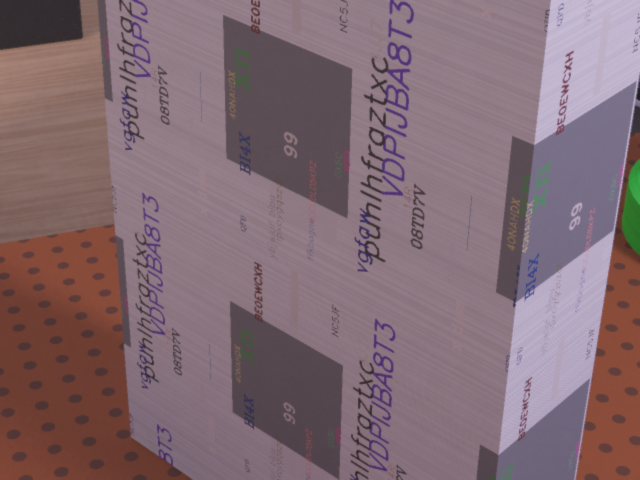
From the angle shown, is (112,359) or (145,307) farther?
(112,359)

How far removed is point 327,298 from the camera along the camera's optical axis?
0.488m

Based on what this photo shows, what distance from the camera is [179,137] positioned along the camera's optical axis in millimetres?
508

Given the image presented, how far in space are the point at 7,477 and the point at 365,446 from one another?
17.9 centimetres

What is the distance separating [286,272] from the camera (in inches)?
19.59

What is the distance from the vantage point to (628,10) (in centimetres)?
40.7

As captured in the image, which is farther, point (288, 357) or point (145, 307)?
point (145, 307)

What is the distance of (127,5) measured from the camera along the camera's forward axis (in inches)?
19.56

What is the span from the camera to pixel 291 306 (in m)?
0.504

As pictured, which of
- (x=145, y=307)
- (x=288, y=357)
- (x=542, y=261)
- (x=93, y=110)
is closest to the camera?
(x=542, y=261)

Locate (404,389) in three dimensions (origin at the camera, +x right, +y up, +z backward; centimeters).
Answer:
(2.9, -5.1, -47.9)

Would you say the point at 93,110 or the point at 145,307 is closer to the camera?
the point at 145,307

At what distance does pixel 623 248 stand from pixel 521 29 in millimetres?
393

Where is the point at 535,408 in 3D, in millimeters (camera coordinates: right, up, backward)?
(71, -56, -468)

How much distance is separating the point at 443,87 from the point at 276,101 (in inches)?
2.87

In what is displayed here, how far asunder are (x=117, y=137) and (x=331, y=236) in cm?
10.8

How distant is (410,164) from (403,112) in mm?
17

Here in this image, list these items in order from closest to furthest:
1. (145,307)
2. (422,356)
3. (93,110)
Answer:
(422,356) → (145,307) → (93,110)

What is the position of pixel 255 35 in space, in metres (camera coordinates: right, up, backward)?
(-0.021, 0.066, -0.457)

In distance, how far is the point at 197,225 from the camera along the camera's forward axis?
523 millimetres

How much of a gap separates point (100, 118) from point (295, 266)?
6.230 feet

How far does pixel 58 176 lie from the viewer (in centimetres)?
219.1

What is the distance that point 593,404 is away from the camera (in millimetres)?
648
